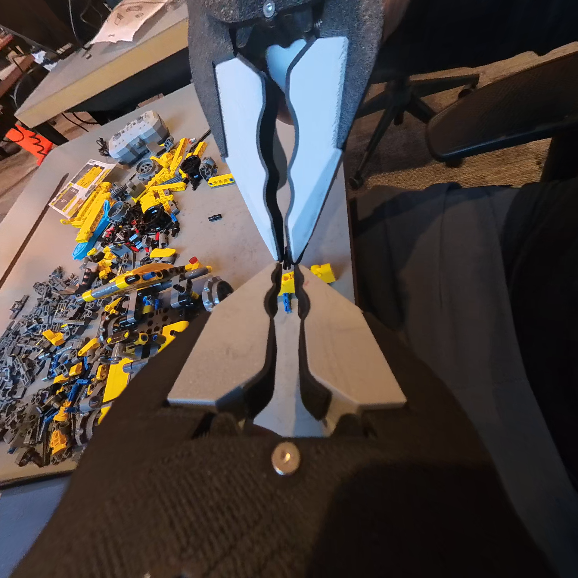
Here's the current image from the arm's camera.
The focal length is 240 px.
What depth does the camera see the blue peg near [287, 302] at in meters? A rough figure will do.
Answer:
0.21 metres
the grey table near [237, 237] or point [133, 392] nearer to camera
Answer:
Point [133, 392]
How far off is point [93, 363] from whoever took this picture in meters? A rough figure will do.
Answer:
0.25 metres
